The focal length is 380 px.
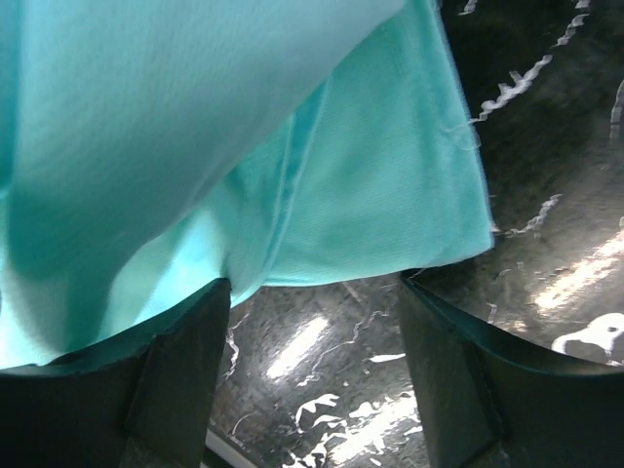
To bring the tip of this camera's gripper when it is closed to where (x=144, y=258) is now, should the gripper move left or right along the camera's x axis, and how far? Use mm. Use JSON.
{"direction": "left", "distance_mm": 60}

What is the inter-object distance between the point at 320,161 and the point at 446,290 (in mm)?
69

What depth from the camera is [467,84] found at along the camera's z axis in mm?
116

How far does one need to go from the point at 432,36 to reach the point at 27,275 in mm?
125

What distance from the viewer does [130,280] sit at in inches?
5.33

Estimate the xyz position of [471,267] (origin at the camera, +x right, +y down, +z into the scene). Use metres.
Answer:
(0.057, 0.011, 0.139)

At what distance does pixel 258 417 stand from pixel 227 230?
128 mm

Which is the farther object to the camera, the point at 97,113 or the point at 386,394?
the point at 386,394

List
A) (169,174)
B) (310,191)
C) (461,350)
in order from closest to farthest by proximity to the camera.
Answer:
(461,350), (169,174), (310,191)

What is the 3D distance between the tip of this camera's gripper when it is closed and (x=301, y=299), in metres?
0.02

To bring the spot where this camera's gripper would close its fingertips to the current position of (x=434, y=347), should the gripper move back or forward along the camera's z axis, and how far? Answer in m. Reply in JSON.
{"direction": "back", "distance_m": 0.048}

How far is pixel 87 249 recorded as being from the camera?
10.2 centimetres

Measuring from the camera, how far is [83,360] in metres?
0.07

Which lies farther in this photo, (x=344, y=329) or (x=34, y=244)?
(x=344, y=329)

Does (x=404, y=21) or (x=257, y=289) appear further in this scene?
(x=257, y=289)

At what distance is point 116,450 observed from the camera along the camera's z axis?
0.221 ft

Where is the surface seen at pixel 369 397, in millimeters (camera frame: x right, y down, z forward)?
(25, 76, 182)

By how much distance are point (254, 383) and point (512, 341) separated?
153 millimetres

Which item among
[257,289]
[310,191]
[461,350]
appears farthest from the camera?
[257,289]

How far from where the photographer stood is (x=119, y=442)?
66 millimetres

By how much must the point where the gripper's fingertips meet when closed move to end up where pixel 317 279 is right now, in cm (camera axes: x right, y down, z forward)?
(0.2, -0.3, 0.1)

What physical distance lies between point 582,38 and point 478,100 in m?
0.03

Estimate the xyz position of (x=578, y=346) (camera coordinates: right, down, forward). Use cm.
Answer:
(9.6, 4.0, 13.8)

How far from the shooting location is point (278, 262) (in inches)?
5.85

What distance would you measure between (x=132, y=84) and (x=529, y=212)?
0.399 feet

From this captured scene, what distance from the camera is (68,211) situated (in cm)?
9.4

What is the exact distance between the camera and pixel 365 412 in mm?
187
